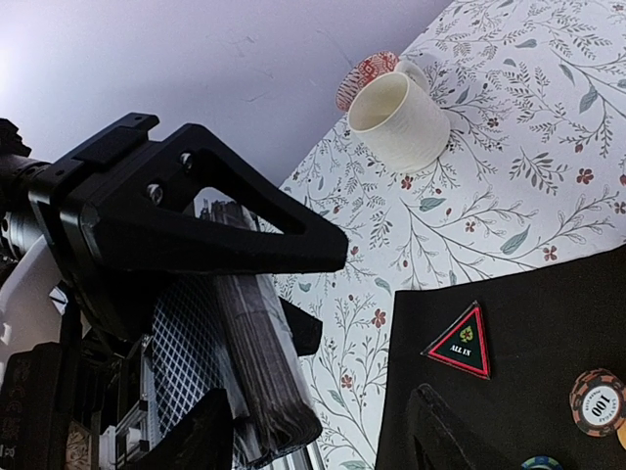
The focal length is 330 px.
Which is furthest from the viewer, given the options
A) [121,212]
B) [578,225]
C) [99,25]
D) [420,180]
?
[99,25]

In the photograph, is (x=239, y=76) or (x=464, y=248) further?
(x=239, y=76)

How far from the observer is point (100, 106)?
48.9 cm

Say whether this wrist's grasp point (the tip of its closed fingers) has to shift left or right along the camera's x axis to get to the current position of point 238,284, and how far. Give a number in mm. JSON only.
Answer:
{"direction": "left", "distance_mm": 24}

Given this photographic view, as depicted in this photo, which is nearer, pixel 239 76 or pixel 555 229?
pixel 555 229

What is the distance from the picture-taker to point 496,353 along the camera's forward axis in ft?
0.77

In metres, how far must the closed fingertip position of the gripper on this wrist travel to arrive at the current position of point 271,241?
0.05

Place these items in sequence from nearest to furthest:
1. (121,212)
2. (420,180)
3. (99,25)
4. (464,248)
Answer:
(121,212), (464,248), (420,180), (99,25)

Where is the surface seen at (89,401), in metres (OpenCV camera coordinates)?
(-0.072, 0.054, 0.080)

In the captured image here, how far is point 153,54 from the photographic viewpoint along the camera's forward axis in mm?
463

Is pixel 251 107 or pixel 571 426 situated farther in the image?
pixel 251 107

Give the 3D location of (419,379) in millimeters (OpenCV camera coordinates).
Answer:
(94, 131, 271)

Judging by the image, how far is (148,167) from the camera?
96mm

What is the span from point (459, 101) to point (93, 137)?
39.9cm

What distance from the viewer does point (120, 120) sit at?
0.375 ft

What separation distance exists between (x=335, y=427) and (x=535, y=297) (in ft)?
0.78

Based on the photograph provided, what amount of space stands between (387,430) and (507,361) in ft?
0.40

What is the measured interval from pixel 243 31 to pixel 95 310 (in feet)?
1.73

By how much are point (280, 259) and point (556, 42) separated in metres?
0.42

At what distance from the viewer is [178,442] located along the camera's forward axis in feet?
0.20

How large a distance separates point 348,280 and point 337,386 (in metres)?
0.12

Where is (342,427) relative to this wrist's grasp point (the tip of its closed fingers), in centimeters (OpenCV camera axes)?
(2.8, 15.2, 21.6)

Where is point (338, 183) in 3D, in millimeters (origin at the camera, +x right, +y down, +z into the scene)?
(35, -73, 487)

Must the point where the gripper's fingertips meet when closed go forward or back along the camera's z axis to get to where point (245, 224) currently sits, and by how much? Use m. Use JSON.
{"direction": "forward", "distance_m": 0.024}

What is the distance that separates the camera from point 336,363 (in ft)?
1.16

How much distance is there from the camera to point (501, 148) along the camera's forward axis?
30.4 centimetres

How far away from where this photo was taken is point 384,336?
1.065 ft
